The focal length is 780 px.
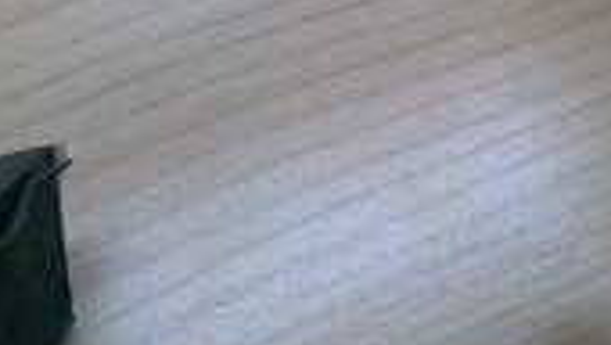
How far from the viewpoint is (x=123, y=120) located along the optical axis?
0.389ft

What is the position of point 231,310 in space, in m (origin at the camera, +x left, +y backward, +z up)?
(0.010, -0.106, -0.019)

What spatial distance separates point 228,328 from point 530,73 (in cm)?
6.5

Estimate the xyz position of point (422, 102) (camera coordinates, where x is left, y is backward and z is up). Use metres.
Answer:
(-0.019, -0.125, 0.011)

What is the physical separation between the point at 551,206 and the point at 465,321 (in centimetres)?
2.4

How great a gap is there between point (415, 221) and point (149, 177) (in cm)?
4.0

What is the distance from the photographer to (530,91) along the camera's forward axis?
0.128m

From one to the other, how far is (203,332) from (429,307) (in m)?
0.031

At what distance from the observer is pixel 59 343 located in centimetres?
10.1

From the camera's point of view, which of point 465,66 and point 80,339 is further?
point 465,66

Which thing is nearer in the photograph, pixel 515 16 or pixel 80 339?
pixel 80 339

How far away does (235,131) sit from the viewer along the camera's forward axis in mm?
119

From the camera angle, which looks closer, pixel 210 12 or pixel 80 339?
pixel 80 339

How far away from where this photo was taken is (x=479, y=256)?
113 mm

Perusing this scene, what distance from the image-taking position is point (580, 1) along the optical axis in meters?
0.138

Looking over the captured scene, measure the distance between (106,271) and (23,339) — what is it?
2.8cm

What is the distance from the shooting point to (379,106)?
0.407 feet

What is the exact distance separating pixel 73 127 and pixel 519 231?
68mm

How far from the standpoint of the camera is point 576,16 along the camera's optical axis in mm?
136

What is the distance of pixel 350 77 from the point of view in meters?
0.126

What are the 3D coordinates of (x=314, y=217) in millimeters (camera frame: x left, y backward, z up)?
(-1, -114, -7)
